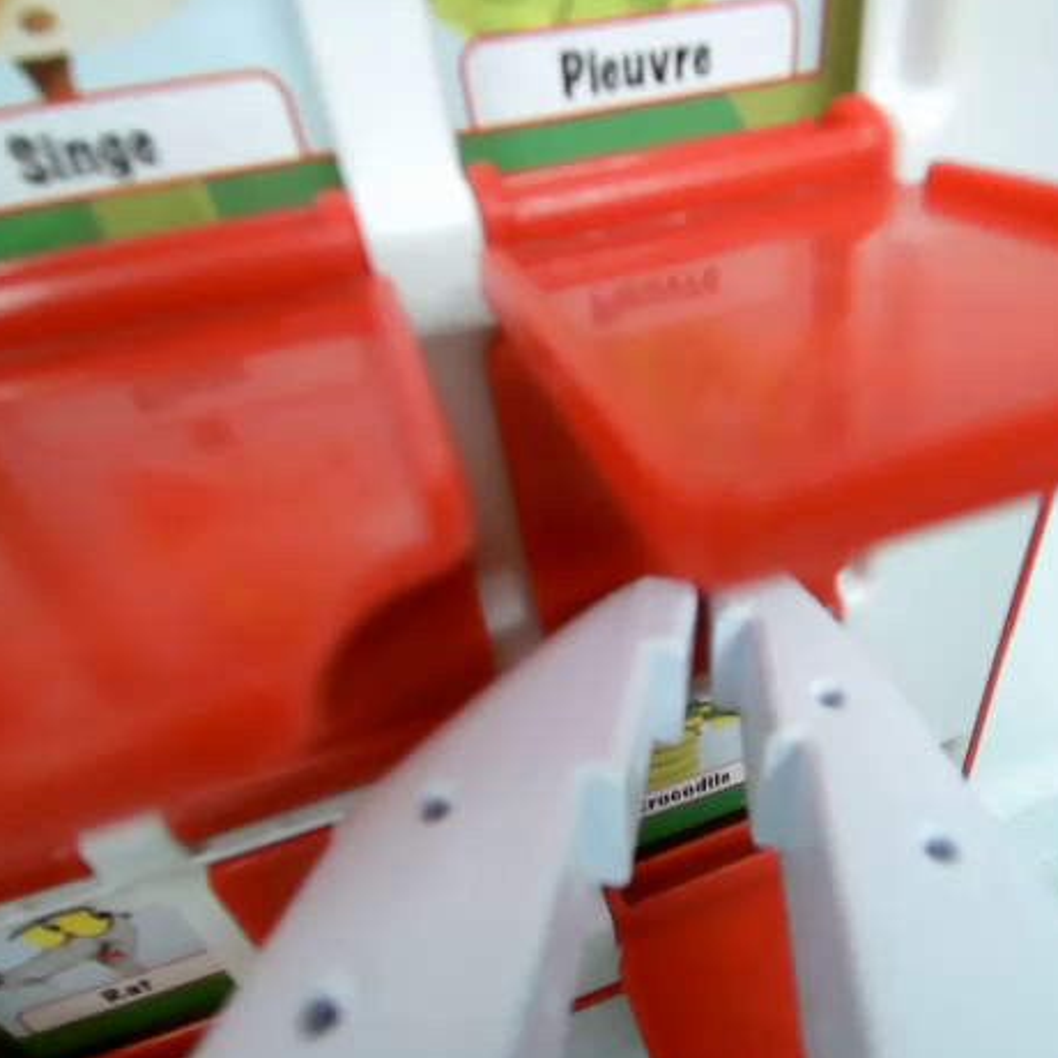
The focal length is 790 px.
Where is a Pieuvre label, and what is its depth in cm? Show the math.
Location: (635, 70)
Opposite edges: (462, 87), (797, 36)
Span in pixels = √((797 - 462)² + (87 - 36)²) = 339 px
Physical span ≈ 2.1 cm
Depth = focal length · physical span / span in pixels = 790 · 2.1 / 339 = 4.9 cm
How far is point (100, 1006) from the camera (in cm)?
8.4
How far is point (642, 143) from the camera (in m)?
0.05
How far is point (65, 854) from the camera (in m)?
0.06
